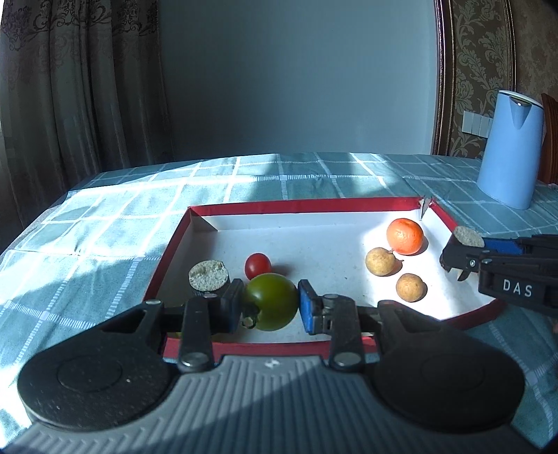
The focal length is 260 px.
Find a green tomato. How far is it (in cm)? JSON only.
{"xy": [272, 292], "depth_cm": 13.3}
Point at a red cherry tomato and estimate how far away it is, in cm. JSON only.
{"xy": [256, 265], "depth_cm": 22.9}
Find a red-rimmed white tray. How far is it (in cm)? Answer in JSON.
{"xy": [320, 241], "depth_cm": 29.4}
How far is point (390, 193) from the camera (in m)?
0.406
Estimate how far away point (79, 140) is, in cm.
65.4
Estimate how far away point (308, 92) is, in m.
0.995
